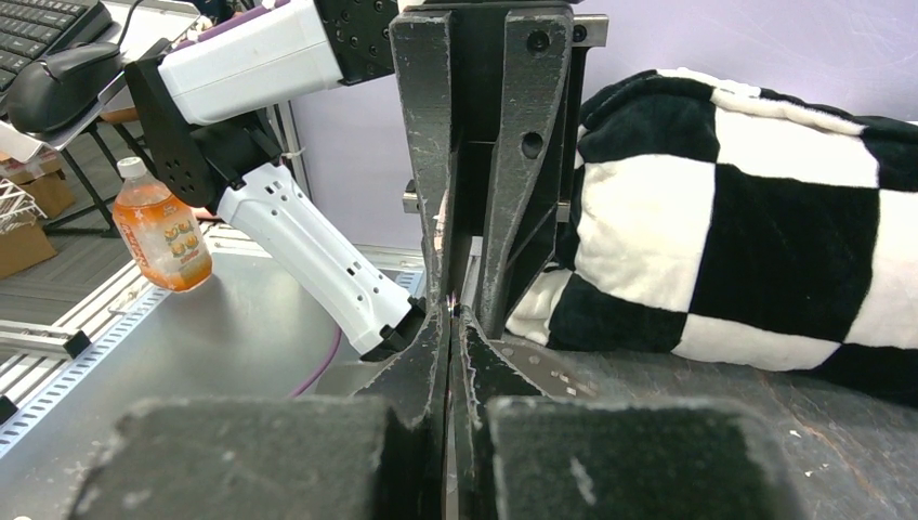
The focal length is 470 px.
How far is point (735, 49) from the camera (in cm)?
53.5
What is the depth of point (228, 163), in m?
0.398
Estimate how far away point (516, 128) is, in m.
0.160
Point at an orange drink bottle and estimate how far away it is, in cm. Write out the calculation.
Location: (160, 230)
Edge pixels: (121, 160), (193, 289)
Span in pixels = sqrt((193 - 121)**2 + (289 - 160)**2) = 148 px
Actual span ~ 20.3 cm
Depth = focal length * actual span / span in pixels = 470 * 20.3 / 148 = 64.5 cm
